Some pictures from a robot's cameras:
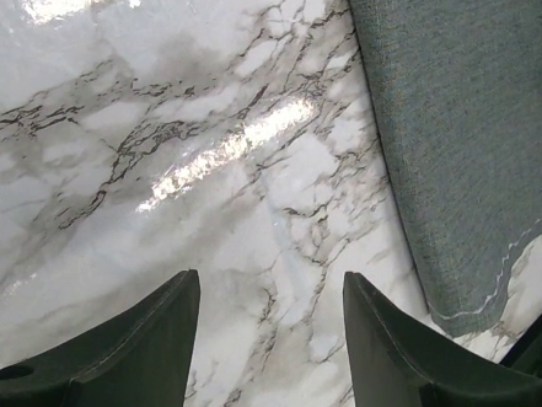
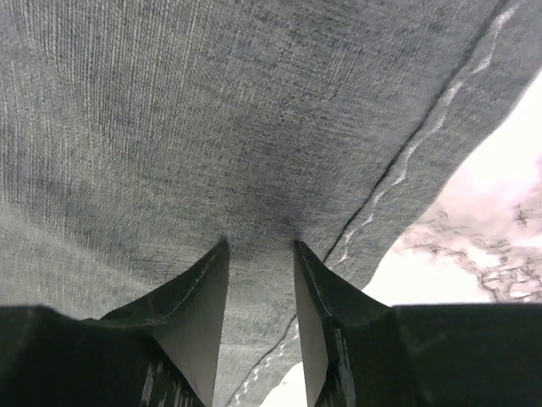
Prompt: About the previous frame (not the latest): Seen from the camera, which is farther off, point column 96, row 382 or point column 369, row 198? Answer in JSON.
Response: {"result": "point column 369, row 198"}

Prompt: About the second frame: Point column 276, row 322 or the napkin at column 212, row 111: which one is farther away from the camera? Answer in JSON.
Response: {"result": "point column 276, row 322"}

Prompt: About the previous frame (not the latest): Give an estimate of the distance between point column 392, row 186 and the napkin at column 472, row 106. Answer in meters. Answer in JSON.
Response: {"result_m": 0.08}

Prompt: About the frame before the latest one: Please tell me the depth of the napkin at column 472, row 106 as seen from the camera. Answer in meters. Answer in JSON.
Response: {"result_m": 0.29}

